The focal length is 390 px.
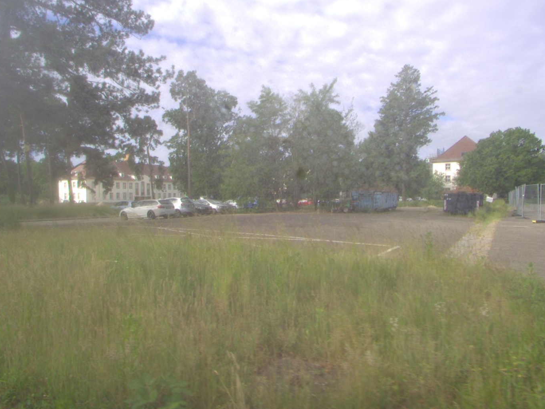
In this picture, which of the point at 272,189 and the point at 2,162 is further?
the point at 272,189

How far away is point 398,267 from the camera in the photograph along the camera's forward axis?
5.33m

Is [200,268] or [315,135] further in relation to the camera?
[315,135]

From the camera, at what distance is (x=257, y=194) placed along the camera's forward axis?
103 ft

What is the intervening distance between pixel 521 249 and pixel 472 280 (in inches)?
288

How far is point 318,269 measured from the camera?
16.1ft

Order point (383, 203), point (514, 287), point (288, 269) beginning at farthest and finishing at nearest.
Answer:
point (383, 203)
point (514, 287)
point (288, 269)

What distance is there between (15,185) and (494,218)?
81.0 metres

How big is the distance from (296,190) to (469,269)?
27608 millimetres

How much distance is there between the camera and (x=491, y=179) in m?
66.4

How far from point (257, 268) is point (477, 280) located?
314 cm

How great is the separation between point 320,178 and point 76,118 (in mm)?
18721

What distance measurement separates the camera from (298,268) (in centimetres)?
535

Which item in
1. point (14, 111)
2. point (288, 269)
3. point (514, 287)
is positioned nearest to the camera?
point (288, 269)

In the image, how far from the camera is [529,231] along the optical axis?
53.6 ft

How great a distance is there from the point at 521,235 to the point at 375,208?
17.0 meters

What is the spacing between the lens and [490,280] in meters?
5.74

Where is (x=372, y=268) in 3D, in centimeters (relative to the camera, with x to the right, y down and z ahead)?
(127, 78, 498)

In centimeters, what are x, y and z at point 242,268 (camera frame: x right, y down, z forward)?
(-40, 82, 517)

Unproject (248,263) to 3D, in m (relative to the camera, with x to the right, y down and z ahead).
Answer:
(-0.34, 0.81, 5.51)

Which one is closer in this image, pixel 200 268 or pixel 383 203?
pixel 200 268

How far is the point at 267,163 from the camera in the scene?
34251mm

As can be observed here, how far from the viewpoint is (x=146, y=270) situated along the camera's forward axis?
508cm
